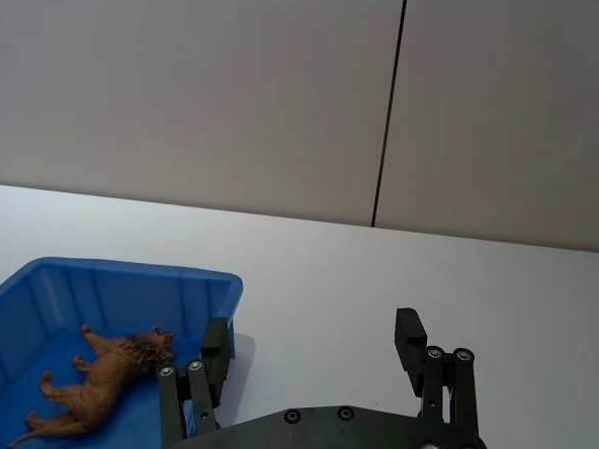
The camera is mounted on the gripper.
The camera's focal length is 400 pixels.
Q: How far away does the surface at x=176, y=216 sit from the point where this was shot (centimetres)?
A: 54.8 centimetres
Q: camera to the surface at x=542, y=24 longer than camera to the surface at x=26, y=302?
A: Yes
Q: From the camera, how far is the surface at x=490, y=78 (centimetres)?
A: 44.2 centimetres
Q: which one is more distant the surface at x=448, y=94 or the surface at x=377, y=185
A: The surface at x=377, y=185
